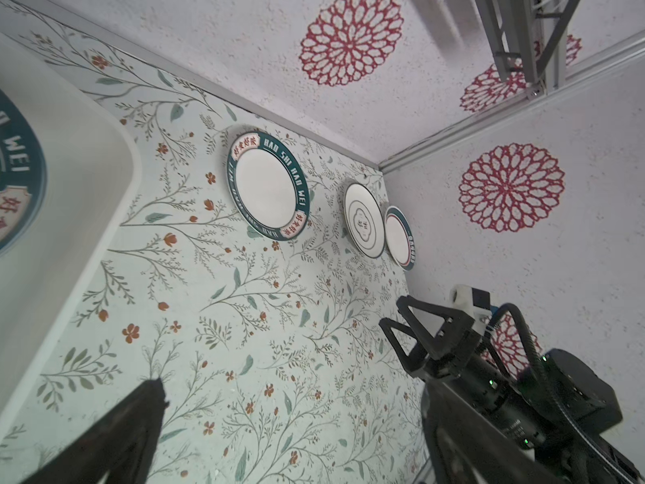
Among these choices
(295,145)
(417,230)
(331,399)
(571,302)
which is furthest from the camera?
(417,230)

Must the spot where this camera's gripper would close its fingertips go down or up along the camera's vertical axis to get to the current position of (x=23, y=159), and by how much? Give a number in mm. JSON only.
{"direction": "up", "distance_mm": 113}

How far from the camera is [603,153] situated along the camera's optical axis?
647 millimetres

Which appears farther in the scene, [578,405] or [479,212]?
[479,212]

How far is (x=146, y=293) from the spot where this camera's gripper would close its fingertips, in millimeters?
257

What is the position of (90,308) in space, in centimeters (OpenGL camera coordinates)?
(-22.2, -6.0, -23.4)

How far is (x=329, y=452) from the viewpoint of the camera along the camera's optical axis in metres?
0.433

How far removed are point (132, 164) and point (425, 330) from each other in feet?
1.215

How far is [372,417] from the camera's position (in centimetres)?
54.0

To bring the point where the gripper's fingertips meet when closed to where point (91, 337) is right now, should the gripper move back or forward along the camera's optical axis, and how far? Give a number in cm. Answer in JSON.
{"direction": "forward", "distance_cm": 13.7}

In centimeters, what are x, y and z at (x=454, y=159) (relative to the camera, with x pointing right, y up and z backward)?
(36.8, 22.1, -81.6)

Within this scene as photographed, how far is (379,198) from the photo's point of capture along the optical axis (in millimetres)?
805

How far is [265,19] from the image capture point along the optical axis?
377 mm

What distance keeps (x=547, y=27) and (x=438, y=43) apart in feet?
0.479

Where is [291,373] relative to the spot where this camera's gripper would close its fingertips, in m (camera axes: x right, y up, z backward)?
(-0.037, -0.137, -0.316)

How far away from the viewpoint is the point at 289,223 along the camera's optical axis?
1.538 ft

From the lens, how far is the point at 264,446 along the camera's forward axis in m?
0.346

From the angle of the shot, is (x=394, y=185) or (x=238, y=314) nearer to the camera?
(x=238, y=314)

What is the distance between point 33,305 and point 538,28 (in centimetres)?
70.9

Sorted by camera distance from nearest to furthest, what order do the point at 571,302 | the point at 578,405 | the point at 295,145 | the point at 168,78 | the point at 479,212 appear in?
the point at 578,405 < the point at 168,78 < the point at 295,145 < the point at 571,302 < the point at 479,212

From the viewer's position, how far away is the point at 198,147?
36.9cm

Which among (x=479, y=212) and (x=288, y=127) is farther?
(x=479, y=212)

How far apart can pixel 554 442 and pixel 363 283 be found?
358 millimetres

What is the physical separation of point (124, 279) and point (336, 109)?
525mm

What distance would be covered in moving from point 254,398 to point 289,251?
0.215 m

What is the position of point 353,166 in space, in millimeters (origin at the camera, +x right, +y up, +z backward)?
(77, 187, -727)

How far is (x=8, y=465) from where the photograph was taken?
0.578 ft
